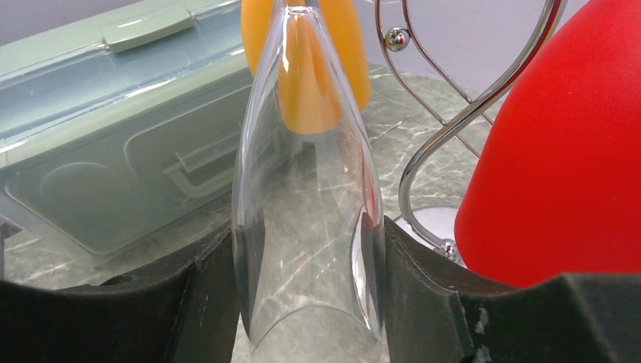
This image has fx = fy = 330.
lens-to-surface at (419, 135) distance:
486mm
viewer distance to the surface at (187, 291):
77mm
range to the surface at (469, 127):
480mm
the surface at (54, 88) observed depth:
328mm
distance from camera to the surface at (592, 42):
81mm
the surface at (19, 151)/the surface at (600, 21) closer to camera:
the surface at (600, 21)
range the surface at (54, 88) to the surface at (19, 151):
78mm
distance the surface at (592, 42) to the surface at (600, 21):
5mm
